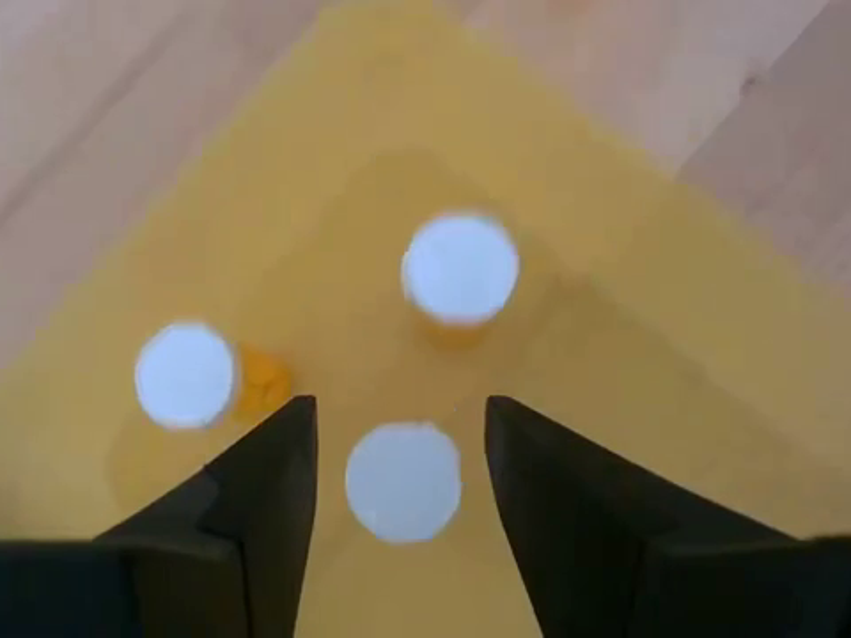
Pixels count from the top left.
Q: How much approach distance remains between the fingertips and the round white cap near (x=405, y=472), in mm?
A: 13 mm
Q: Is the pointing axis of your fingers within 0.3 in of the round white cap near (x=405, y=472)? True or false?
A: false
